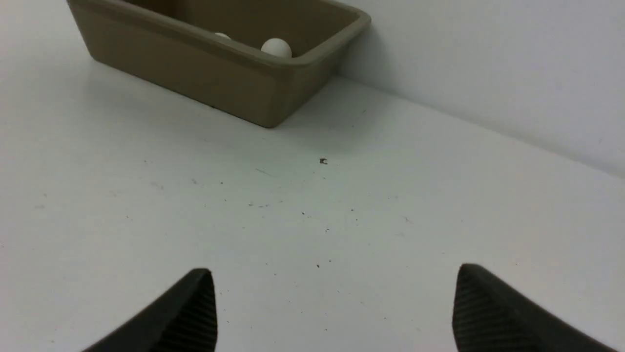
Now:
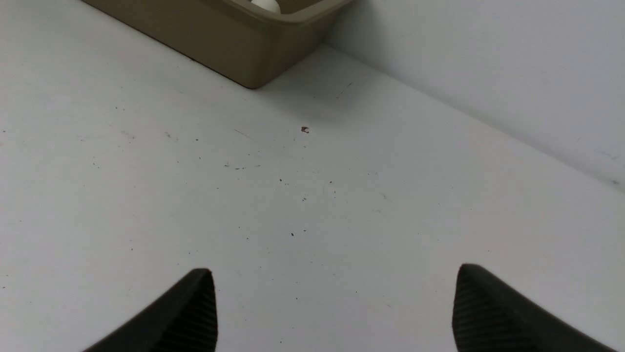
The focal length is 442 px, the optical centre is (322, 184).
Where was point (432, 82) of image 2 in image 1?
[445, 99]
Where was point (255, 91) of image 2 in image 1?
[272, 129]
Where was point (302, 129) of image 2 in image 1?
[321, 161]
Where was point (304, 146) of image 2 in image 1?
[323, 178]
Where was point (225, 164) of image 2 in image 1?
[250, 204]
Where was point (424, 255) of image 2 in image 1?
[450, 274]
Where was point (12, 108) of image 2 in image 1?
[53, 173]
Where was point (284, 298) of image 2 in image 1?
[315, 330]
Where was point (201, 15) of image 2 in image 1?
[216, 67]
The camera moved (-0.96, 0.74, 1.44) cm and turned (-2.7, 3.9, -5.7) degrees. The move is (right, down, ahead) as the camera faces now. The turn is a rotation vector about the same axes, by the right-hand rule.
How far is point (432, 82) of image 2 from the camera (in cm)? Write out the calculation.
Match in image 1: (445, 99)
Lens distortion: small
With the camera's turn undone = (445, 99) rotated by (2.7, -3.9, 5.7) degrees = (423, 90)
Shift in x = 423 - 432 = -9 px, too small to triangulate
Depth ≈ 57.5 cm
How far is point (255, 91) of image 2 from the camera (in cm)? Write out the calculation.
Match in image 1: (272, 129)
Lens distortion: small
With the camera's turn undone = (272, 129) rotated by (2.7, -3.9, 5.7) degrees = (248, 101)
Shift in y = 101 - 91 = 10 px
Pixels from centre = 101 - 184 = -83 px
Depth = (focal length · move down - pixels from centre · move ahead) / shift = (442 · 0.74 - (-83) · 1.44) / 10 = (327.08 - (-119.52)) / 10 = 446.6 / 10 = 44.7 cm
